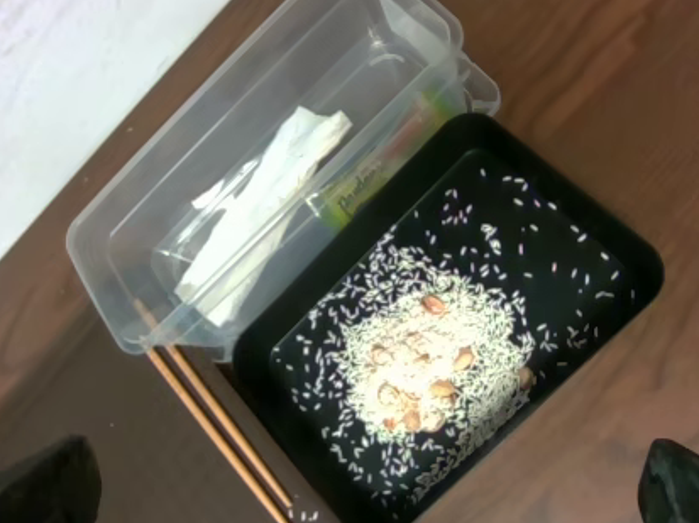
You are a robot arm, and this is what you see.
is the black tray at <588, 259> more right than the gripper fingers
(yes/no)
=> yes
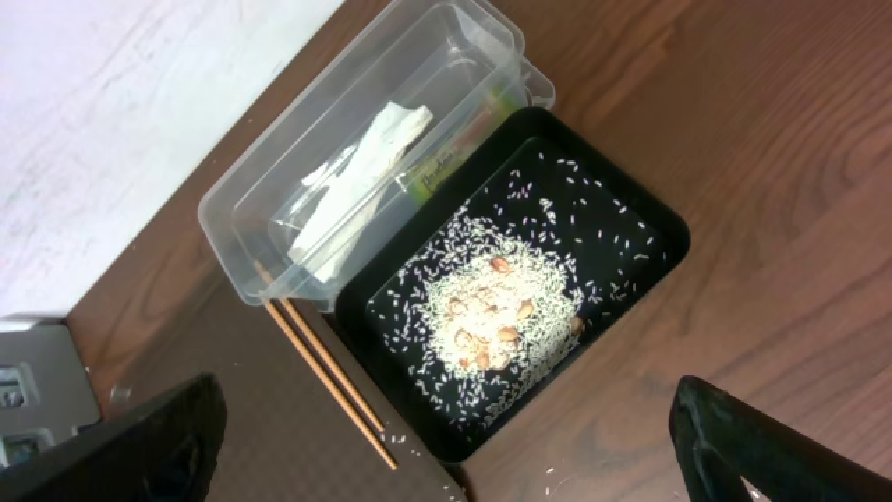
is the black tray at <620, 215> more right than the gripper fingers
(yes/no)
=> yes
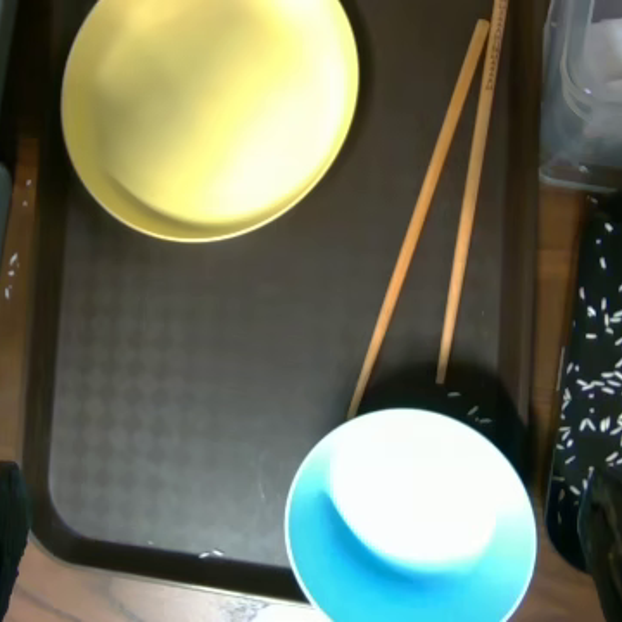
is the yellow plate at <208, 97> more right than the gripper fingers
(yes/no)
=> no
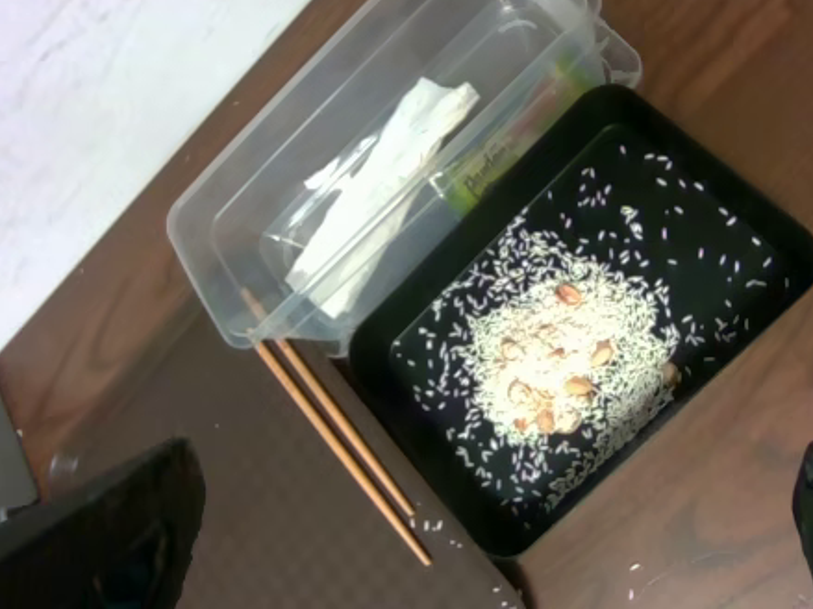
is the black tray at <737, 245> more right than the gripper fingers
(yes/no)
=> yes
